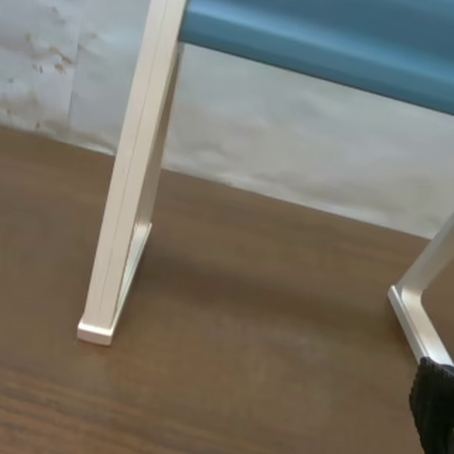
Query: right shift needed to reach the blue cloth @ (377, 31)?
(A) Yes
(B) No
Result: (A)
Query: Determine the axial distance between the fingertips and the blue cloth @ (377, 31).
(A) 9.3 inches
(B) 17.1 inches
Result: (A)
